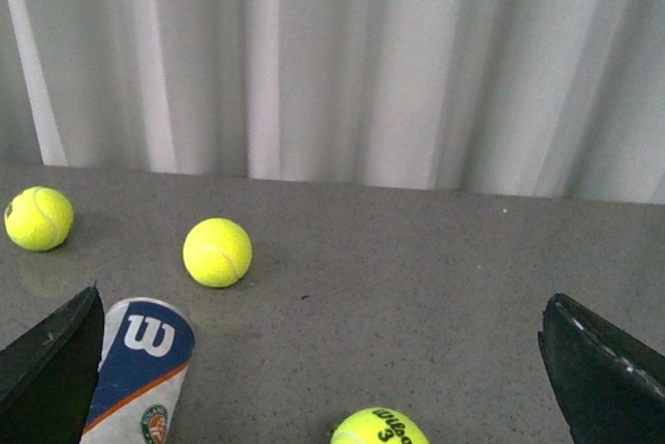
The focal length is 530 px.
the can seen at <132, 403> side relative to gripper (left/right)	Left
remaining fingertip advance to the can seen at <132, 403>	5.8in
the can seen at <132, 403> vertical misalignment, end effector frame	8.7in down
